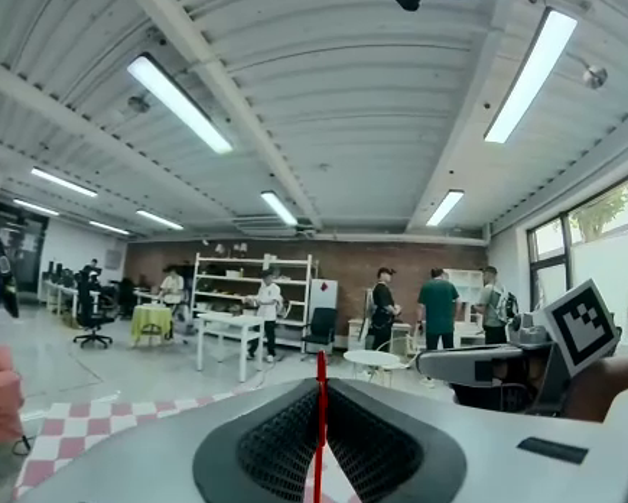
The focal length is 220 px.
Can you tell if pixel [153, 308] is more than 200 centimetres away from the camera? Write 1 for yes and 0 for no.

1

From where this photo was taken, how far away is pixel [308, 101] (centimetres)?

About 185.5 centimetres.

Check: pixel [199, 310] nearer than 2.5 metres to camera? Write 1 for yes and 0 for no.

0

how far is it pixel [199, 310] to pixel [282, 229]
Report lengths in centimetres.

About 282.1 centimetres.

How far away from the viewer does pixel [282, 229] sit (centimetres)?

About 489.8 centimetres.

